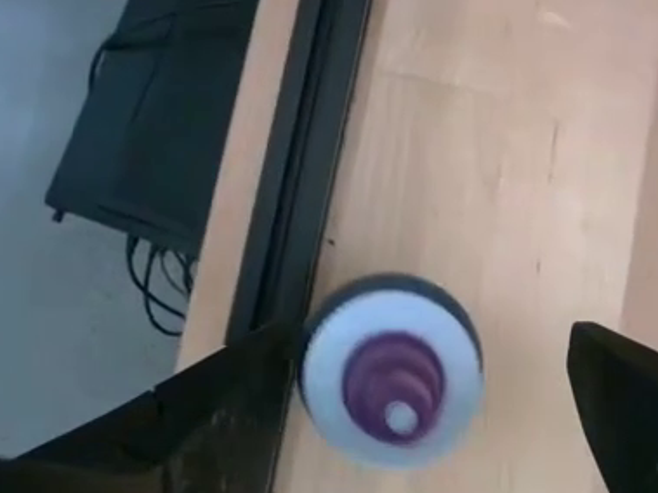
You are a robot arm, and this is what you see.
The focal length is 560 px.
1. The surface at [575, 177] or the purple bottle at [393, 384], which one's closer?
The closer one is the purple bottle at [393, 384].
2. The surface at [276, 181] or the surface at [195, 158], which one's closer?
The closer one is the surface at [276, 181].
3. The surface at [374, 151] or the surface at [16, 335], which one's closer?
The closer one is the surface at [374, 151].
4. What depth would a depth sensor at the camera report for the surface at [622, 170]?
Somewhere near 17.9 cm.
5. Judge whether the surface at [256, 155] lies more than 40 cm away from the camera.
No.
